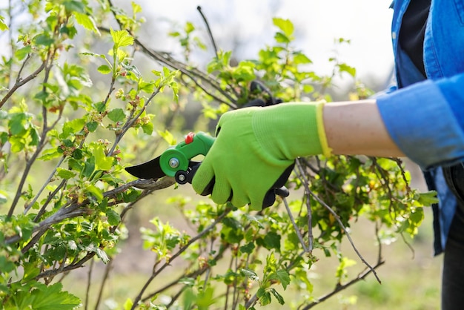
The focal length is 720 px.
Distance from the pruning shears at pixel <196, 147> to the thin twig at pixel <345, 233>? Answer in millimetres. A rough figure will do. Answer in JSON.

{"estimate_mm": 245}

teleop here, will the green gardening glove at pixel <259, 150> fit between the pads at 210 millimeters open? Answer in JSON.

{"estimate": true}

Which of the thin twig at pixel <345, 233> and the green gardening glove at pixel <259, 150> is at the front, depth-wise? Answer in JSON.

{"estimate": "green gardening glove"}

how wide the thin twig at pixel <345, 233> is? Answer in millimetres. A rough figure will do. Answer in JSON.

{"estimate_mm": 4}

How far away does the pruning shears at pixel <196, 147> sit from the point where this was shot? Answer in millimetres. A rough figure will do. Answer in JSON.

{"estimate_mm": 922}

